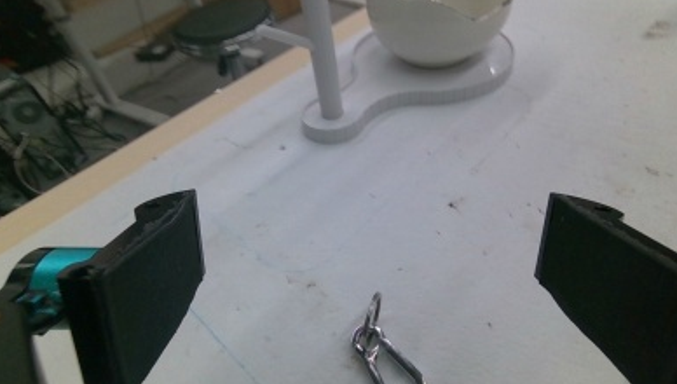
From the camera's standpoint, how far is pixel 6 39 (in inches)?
68.79

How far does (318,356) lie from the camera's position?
0.206 meters

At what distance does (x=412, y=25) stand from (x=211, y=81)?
1.618 meters

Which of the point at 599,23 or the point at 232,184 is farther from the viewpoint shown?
the point at 599,23

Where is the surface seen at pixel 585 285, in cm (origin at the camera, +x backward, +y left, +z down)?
(-8.3, -5.3, 2.0)

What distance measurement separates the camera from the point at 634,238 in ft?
0.235

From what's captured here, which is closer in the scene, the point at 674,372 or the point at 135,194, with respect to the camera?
the point at 674,372

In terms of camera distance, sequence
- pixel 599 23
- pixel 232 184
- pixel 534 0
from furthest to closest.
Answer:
pixel 534 0
pixel 599 23
pixel 232 184

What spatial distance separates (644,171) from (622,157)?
0.059ft

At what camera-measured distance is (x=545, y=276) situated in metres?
0.097

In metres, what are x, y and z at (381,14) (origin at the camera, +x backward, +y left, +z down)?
(-0.346, -0.039, -0.163)

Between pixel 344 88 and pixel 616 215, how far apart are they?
1.029 feet

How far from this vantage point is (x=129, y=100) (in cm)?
170.7

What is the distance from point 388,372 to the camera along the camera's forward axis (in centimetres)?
19.8

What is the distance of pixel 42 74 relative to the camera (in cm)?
180.9

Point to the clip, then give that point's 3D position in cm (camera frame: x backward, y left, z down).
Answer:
(386, 355), at (-20.4, -2.6, 8.8)

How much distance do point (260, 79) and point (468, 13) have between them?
246mm

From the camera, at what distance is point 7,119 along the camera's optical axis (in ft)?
3.907
